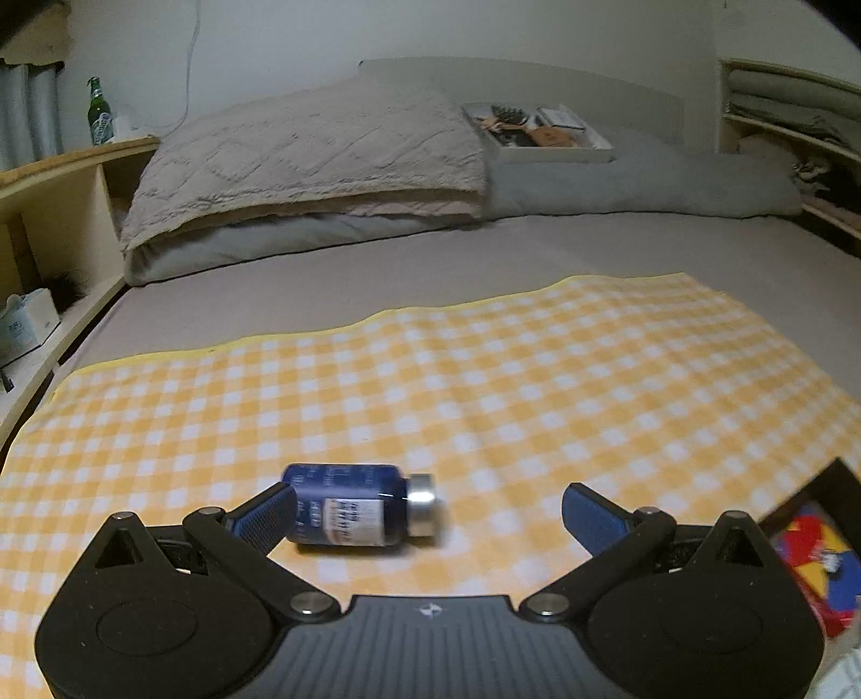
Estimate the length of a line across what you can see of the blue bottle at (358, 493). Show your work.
Physical size ~ 4.9 cm
Edge pixels: (357, 546), (359, 464)
Size in the image = sqrt((359 - 357)**2 + (546 - 464)**2) = 82 px
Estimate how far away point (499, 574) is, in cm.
22.2
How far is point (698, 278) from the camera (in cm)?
54.6
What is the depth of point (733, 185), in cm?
83.7
